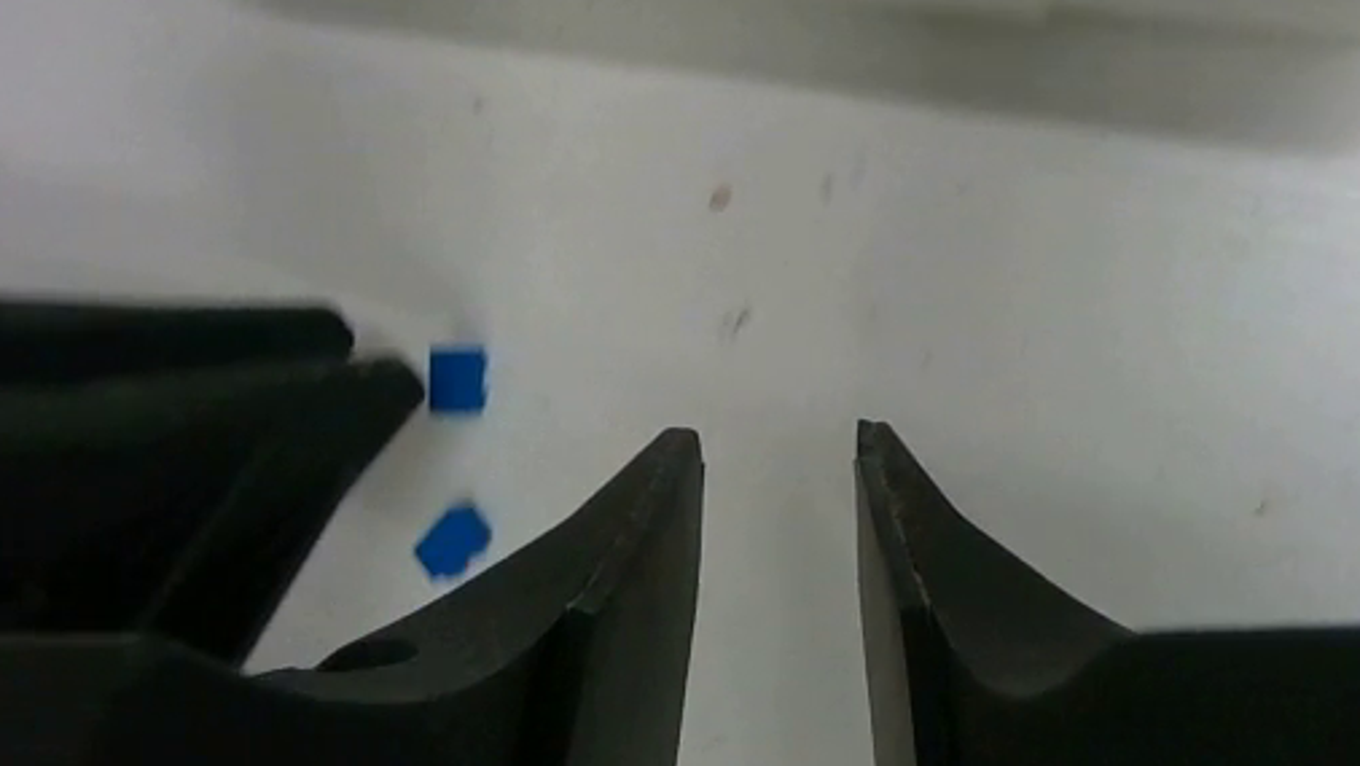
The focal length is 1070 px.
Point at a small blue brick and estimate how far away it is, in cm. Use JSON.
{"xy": [452, 364], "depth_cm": 25.0}
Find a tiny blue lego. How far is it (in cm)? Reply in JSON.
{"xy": [460, 538], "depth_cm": 24.5}
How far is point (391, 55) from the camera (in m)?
0.265
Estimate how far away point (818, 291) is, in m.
0.220
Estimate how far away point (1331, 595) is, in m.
0.183
